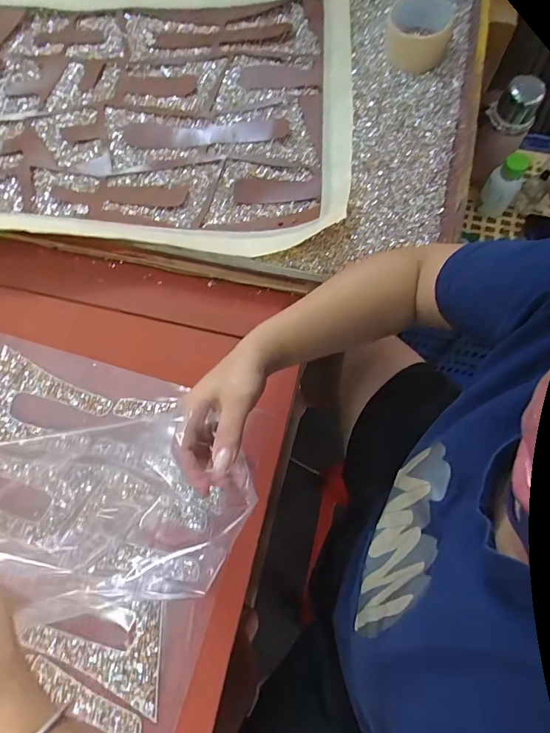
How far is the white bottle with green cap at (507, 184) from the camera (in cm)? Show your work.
Edges: (525, 152), (482, 217)
Physical span ≈ 14.6 cm
Span in pixels = √((525 − 482)² + (217 − 152)²) = 78 px
Focal length ≈ 440 px
Distance = focal length × physical span / span in pixels = 440 × 14.6 / 78 = 82.4 cm
